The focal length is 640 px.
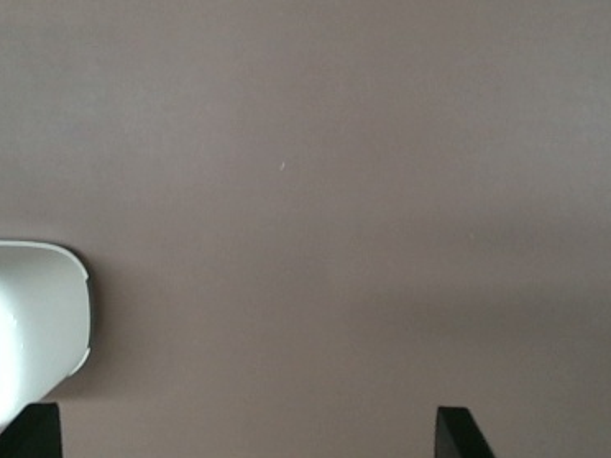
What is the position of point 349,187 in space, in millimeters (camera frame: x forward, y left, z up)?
(621, -42, 40)

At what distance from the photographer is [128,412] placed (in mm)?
639

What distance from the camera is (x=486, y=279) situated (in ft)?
2.07

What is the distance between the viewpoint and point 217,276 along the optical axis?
0.63 metres

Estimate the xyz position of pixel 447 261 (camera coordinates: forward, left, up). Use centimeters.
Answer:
(62.8, -13.8, -3.2)

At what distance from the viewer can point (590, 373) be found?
639 mm

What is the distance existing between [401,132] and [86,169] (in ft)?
1.02

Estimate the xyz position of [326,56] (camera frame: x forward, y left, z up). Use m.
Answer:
(0.610, -0.020, 0.167)

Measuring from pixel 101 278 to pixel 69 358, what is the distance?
0.285 ft

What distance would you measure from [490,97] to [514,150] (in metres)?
0.06

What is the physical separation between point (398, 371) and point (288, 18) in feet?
1.19

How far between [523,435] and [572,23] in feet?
1.33

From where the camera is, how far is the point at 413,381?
638mm

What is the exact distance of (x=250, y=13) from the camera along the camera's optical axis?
0.61 metres

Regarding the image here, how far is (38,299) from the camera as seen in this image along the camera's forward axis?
1.683ft

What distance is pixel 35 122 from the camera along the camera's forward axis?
2.011 feet

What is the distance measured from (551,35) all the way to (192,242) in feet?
1.31

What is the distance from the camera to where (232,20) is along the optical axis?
1.990 feet
